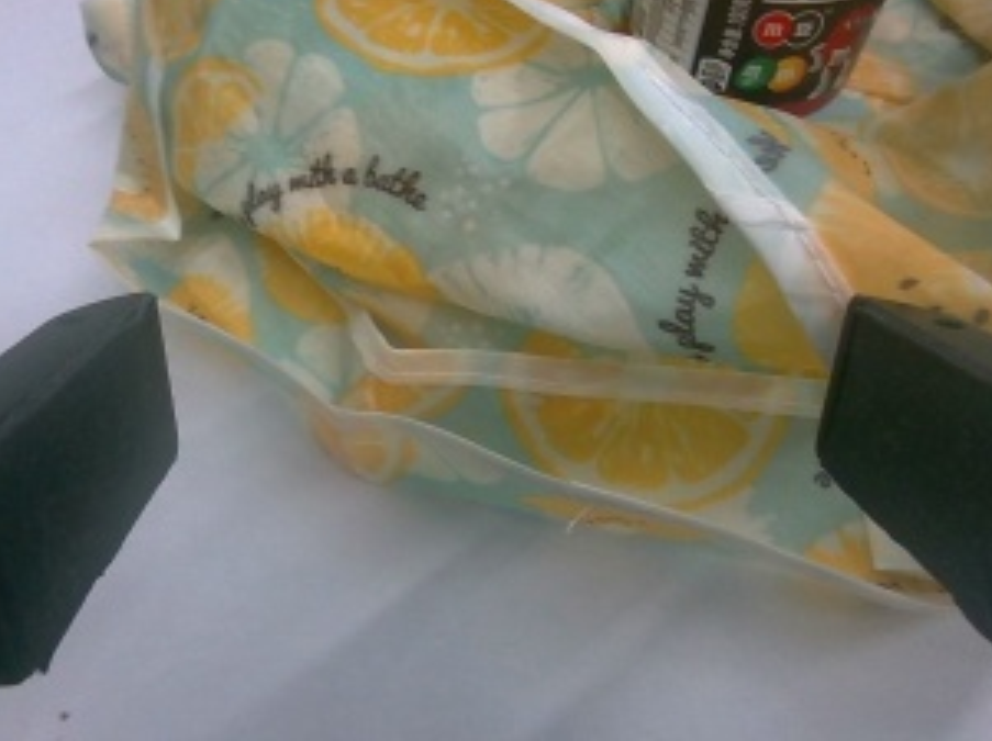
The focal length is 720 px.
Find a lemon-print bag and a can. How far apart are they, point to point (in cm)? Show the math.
Lemon-print bag: at (532, 251), depth ≈ 11.8 cm
Can: at (756, 14), depth ≈ 17.8 cm
Gap in the image plane ≈ 9.3 cm
Depth gap = 17.8 - 11.8 = 6.0 cm
Distance = √(gap in the image plane² + depth gap²) = √(9.3² + 6.0²) = 11.1 cm
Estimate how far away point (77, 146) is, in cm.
21.1
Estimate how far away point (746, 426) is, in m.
0.134
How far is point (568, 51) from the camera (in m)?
0.121
